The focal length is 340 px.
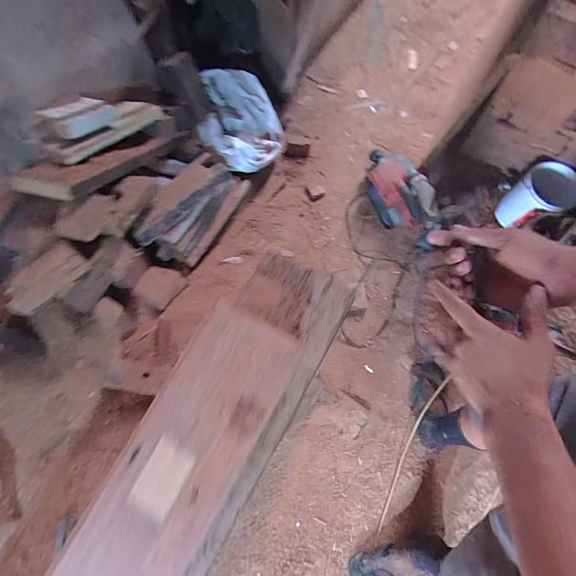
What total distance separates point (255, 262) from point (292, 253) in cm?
15.5

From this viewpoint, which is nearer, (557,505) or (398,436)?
(557,505)

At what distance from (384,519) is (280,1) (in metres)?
1.645

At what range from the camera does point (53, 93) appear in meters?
0.920

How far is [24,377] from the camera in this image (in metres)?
0.905

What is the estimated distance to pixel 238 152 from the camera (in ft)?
3.991

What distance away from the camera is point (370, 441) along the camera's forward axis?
3.612 ft

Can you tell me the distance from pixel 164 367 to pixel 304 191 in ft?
2.930

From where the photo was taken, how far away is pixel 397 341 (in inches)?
48.33

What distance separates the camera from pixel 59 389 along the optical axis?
93.9 centimetres

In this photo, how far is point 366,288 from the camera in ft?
4.163

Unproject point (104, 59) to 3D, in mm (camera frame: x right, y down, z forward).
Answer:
(-500, -623, 933)

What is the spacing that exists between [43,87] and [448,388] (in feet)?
4.737

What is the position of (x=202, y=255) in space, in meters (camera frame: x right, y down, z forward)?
(-0.298, -0.112, 1.192)

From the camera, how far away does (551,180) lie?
1135 mm

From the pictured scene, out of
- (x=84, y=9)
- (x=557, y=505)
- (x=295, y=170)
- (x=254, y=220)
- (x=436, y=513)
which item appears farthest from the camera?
(x=295, y=170)

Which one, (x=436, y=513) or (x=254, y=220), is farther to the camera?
(x=254, y=220)

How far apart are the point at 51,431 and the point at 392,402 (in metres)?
1.012

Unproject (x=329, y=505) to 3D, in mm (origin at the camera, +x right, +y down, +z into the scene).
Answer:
(131, 685, 1079)

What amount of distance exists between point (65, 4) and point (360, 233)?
108.6 cm

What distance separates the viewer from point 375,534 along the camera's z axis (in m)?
1.063

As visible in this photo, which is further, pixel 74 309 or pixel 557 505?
pixel 74 309

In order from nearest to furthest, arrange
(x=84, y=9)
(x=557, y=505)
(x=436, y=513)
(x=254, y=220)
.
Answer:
(x=557, y=505) < (x=84, y=9) < (x=436, y=513) < (x=254, y=220)
